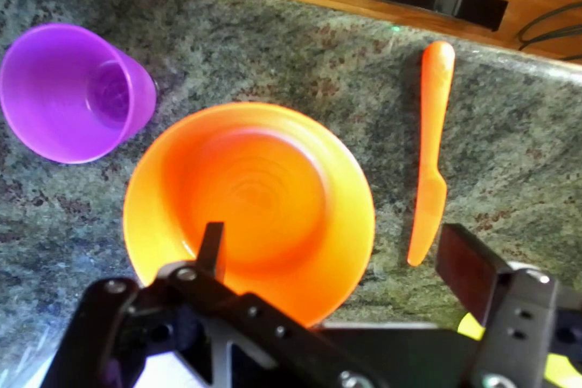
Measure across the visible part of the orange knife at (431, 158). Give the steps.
Real span ≈ 16.6 cm
Edges: (424, 258), (440, 41)
Apparent span = √((440 − 424)² + (258 − 41)²) = 218 px
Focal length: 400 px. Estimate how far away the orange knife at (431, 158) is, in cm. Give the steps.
Distance from the camera = focal length × real span / apparent span = 400 × 16.6 / 218 = 30.5 cm
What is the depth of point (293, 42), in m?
0.29
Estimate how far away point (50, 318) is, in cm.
35.5
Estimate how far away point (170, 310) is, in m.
0.11
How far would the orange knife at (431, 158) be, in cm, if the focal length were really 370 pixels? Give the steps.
Distance from the camera = focal length × real span / apparent span = 370 × 16.6 / 218 = 28.2 cm
